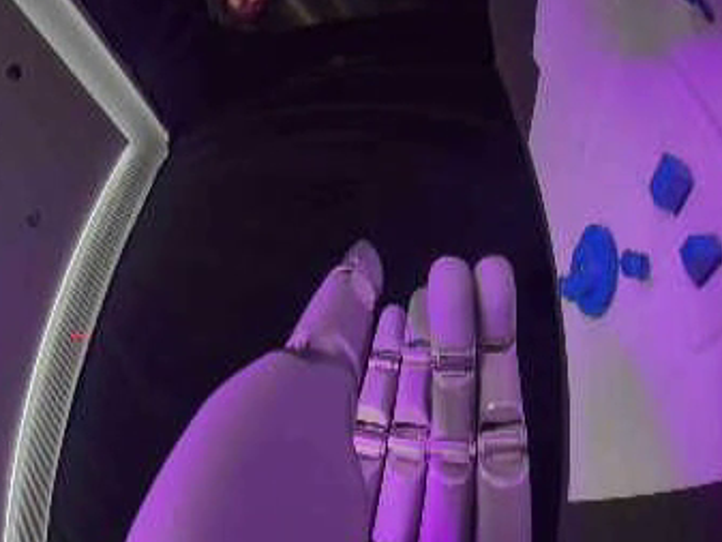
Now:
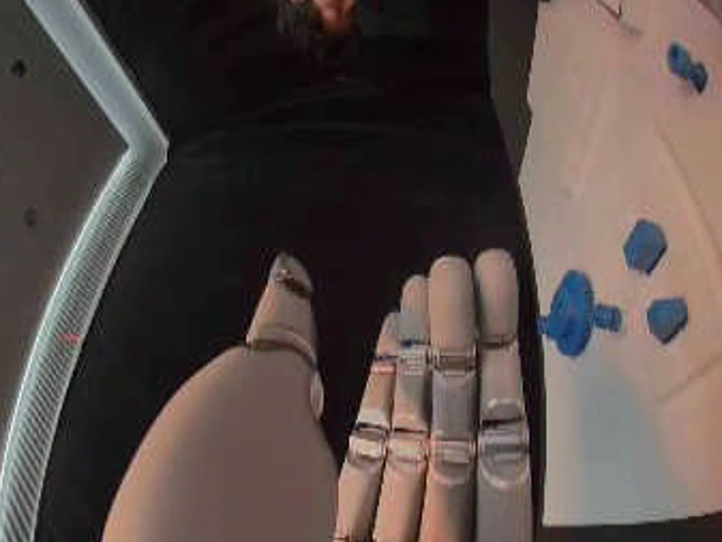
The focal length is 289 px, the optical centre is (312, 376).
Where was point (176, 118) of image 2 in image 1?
[176, 112]
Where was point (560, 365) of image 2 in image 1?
[582, 326]
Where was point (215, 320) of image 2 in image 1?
[220, 309]
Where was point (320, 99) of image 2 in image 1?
[319, 82]
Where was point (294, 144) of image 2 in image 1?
[295, 128]
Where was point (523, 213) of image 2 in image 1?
[534, 175]
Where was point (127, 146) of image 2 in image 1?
[127, 143]
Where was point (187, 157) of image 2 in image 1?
[187, 150]
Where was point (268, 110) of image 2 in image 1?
[268, 97]
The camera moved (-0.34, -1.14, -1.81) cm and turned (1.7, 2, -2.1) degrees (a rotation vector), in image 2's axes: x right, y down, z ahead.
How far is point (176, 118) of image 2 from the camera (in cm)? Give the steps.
In image 1: (176, 112)
Lens distortion: too large to triangulate
Depth ≈ 145.9 cm
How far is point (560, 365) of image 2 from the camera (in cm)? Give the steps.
In image 1: (582, 326)
Lens distortion: too large to triangulate
Depth ≈ 20.8 cm
